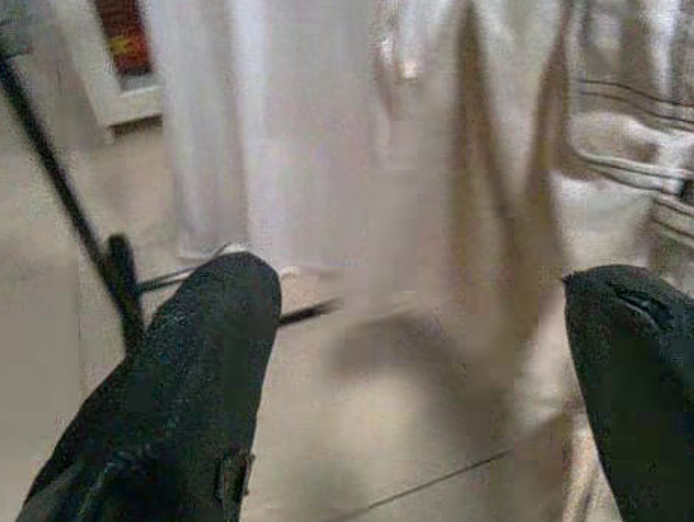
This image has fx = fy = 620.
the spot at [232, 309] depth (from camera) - 8.1 cm
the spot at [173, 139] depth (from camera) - 83.5 cm
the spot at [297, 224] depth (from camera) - 89.9 cm
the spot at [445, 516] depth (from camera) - 79.3 cm
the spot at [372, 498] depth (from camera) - 80.4 cm
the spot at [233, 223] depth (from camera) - 93.3 cm
